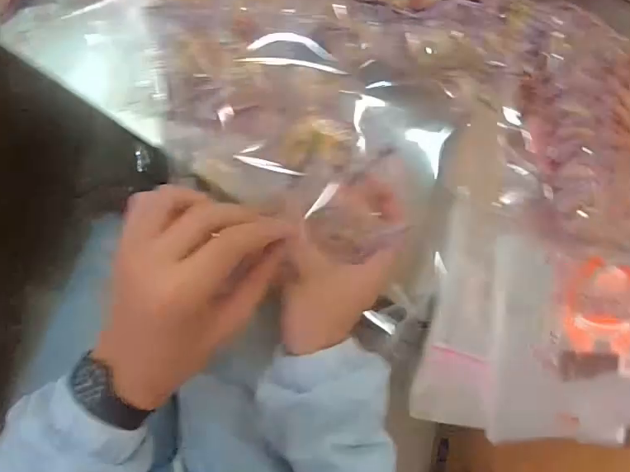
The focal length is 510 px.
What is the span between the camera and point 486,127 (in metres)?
0.601

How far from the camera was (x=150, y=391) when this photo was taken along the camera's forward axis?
27.9 centimetres

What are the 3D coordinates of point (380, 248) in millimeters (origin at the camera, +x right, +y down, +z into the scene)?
(47, 9, 367)

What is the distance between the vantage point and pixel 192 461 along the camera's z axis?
46.7 cm

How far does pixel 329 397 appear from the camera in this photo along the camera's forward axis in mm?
328

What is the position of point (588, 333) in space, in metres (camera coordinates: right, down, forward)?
(0.364, 0.128, 0.596)

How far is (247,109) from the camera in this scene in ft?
1.596

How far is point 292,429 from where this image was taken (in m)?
0.346

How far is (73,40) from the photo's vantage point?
17.43 inches

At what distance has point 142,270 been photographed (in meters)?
0.266

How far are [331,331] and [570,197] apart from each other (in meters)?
0.381

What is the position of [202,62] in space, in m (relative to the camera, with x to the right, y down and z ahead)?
(-0.108, -0.168, 0.465)

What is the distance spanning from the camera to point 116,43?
0.454 m
